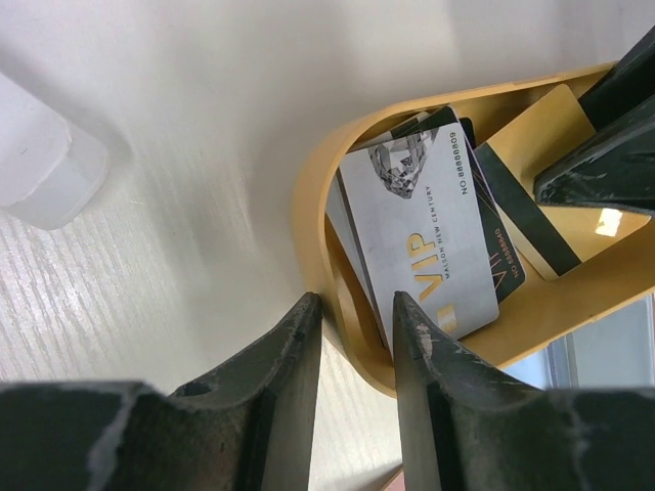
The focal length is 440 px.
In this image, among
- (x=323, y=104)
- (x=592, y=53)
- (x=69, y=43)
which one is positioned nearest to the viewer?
(x=69, y=43)

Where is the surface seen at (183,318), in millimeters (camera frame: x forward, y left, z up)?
(161, 51, -26)

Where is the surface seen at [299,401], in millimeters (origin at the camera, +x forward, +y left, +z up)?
(93, 6, -33)

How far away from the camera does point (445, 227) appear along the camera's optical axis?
169 millimetres

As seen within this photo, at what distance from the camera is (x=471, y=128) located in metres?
0.176

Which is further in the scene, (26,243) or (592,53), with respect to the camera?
(592,53)

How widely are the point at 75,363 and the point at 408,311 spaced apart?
0.367 ft

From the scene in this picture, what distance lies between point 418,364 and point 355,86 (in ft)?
0.398

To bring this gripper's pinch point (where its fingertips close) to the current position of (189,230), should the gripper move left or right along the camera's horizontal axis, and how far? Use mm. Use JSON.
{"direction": "left", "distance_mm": 58}

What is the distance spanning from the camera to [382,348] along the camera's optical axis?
164 mm

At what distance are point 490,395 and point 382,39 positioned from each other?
149 mm

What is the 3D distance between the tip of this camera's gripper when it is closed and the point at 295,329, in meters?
0.046

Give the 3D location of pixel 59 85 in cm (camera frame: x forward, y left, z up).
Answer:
(14.0, 8.1, 4.9)

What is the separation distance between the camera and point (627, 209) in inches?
6.23

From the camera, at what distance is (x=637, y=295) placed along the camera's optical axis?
7.23 inches

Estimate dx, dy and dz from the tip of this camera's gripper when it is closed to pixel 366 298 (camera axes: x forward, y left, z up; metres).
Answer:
(0.014, -0.005, 0.000)

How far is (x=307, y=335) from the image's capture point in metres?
0.107

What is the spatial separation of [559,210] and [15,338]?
208mm

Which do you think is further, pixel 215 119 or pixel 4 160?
pixel 215 119

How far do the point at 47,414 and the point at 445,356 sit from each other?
0.232ft

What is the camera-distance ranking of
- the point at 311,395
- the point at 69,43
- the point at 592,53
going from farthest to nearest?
the point at 592,53 > the point at 69,43 > the point at 311,395

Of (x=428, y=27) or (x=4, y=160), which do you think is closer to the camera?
(x=4, y=160)

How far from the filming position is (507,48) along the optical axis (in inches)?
7.58

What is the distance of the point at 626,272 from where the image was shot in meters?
0.194

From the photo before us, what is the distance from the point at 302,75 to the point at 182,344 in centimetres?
10.7

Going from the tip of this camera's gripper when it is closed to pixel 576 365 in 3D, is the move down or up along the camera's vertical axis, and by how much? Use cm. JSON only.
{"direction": "down", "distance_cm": 4.3}

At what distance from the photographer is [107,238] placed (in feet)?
0.491
